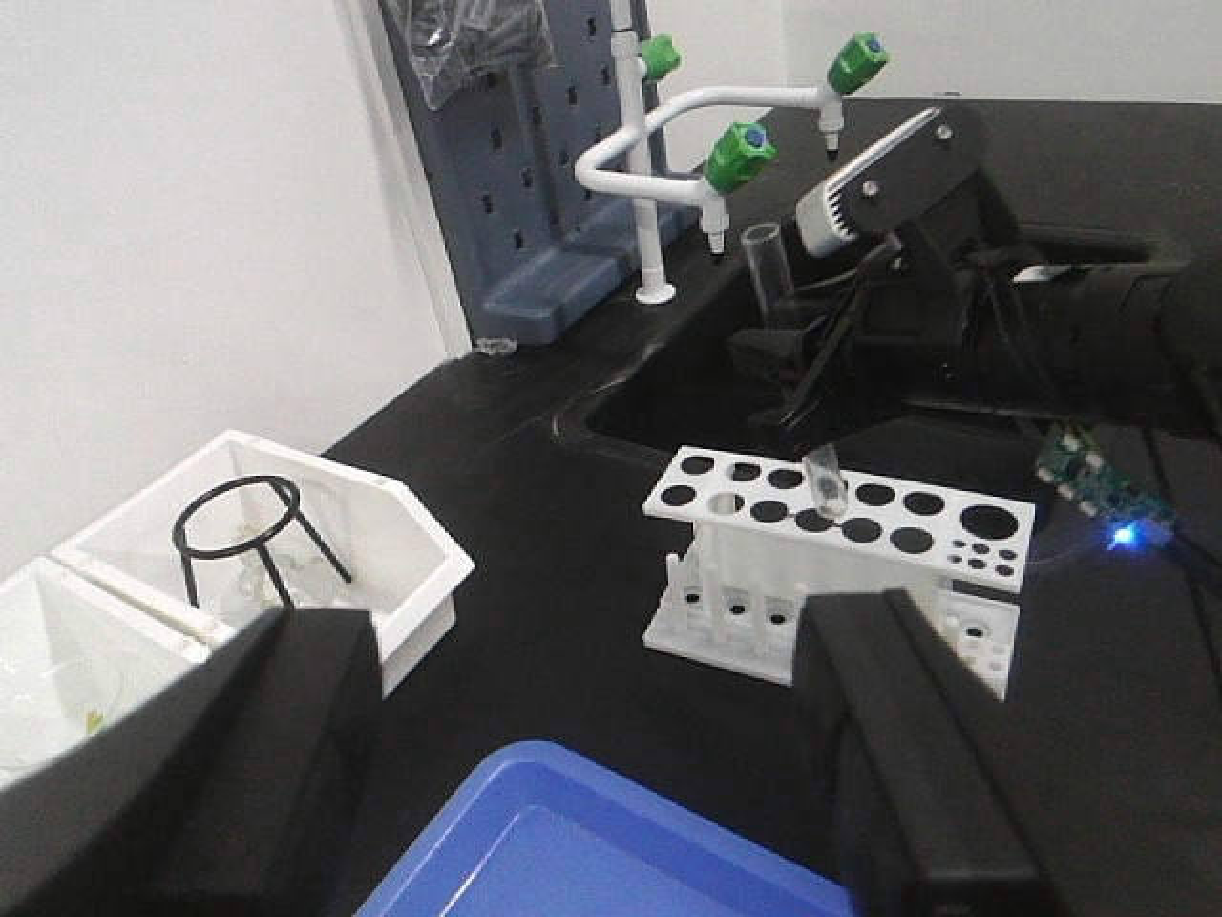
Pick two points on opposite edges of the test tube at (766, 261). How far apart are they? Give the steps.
Real size ≈ 3.8 cm
Edges: (758, 223), (776, 301)
Size in the image = sqrt((776 - 758)^2 + (301 - 223)^2) = 80 px
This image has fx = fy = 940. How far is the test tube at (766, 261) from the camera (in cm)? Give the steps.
Distance from the camera = focal length * real size / size in the image = 940 * 3.8 / 80 = 44.6 cm
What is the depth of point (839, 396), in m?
0.423
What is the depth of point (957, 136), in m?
0.363
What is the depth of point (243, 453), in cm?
72.8
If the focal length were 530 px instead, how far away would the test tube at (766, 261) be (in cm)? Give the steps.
Distance from the camera = focal length * real size / size in the image = 530 * 3.8 / 80 = 25.2 cm
